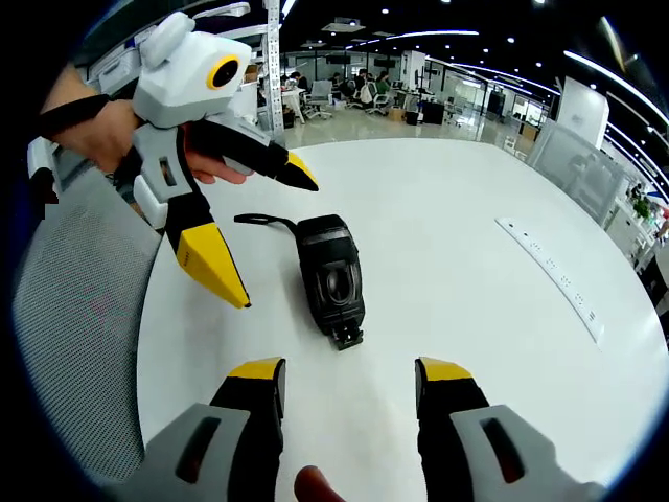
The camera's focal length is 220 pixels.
### Give me the depth of pixel 322,287. Tell me briefly.
The scene depth at pixel 322,287 is 0.170 m.

### Looking at this photo, would you say pixel 256,373 is nearer to the camera than pixel 238,92?
yes

### How distant is pixel 366,194 from pixel 322,287? Use a full sentence.
The vector from pixel 322,287 to pixel 366,194 has a length of 0.246 m.

